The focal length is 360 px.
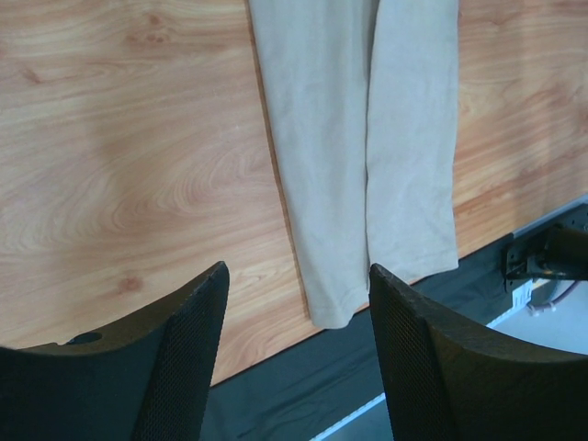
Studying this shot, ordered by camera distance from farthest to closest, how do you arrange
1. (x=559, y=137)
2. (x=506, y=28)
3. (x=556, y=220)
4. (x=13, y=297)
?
(x=556, y=220), (x=559, y=137), (x=506, y=28), (x=13, y=297)

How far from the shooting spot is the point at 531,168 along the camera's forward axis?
0.453 metres

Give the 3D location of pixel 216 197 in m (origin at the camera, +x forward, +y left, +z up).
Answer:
(0.269, 0.063, 0.019)

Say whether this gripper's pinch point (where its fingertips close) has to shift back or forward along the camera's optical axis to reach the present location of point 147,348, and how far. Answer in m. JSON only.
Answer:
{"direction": "back", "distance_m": 0.079}

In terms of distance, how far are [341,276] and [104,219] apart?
0.677 feet

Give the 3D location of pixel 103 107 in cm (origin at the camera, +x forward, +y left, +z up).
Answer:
(22.1, 12.3, 7.2)

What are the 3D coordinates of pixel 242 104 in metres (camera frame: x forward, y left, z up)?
(0.261, 0.042, 0.087)

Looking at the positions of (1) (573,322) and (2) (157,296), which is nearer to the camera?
(2) (157,296)

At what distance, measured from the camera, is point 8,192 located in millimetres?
209

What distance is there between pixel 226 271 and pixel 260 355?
0.683ft

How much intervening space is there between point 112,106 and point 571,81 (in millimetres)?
522

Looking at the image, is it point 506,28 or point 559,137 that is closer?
point 506,28

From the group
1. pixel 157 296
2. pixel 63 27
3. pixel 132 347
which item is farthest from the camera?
pixel 157 296

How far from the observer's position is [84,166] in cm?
22.4

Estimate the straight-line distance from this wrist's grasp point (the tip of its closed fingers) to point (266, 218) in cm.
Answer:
14.9

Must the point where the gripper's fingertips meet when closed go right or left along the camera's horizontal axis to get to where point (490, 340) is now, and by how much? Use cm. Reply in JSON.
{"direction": "right", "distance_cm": 4.0}

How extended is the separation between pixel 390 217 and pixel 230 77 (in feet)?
0.652

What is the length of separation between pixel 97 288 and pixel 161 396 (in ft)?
0.660

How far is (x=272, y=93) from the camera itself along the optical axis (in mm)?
269

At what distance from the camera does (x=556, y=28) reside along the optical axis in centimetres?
40.6

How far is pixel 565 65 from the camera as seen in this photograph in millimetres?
431

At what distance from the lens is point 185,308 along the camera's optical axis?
0.313ft

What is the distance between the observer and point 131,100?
227 millimetres

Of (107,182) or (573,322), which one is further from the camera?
(573,322)

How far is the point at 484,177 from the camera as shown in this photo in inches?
16.26

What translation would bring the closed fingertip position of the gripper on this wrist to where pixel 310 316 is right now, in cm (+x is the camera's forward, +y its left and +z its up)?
(19.1, -1.1, -6.8)
